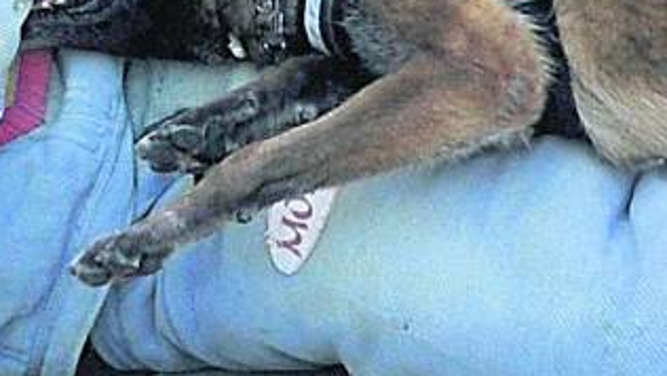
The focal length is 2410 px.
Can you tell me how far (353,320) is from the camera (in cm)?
346

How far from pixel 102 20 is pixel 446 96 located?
606 millimetres

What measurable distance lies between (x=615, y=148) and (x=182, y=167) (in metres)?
0.64

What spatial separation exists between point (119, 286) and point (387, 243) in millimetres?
431

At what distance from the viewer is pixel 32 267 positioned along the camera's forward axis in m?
3.55

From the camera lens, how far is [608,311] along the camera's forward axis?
3.35 meters

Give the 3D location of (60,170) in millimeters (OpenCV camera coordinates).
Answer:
(-406, -27, 3574)

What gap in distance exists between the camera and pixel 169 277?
11.9 ft

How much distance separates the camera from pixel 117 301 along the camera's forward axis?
365cm

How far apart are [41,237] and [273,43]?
20.3 inches

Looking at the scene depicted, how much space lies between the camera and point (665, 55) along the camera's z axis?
351 centimetres

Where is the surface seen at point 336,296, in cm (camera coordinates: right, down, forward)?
(0, 16, 347)

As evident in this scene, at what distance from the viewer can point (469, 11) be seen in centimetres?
350

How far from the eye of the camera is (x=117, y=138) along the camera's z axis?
12.0ft

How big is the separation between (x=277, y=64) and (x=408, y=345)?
59cm

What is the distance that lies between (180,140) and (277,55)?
0.93 feet

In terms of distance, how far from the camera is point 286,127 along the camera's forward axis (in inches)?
146

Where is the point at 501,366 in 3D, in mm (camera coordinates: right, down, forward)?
(234, 249, 3367)
